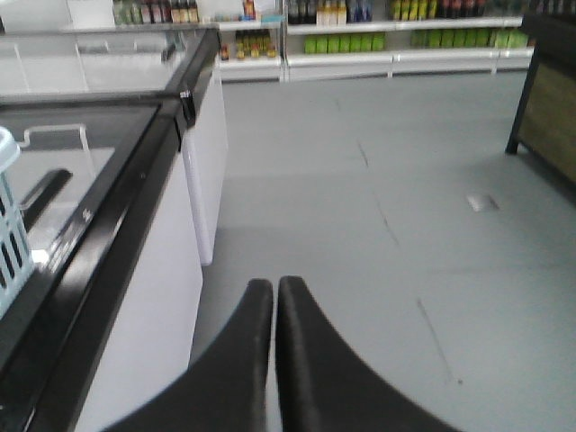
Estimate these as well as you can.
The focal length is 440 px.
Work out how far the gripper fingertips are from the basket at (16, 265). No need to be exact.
39 cm
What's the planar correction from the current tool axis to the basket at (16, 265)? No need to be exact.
left 24 cm, down 15 cm
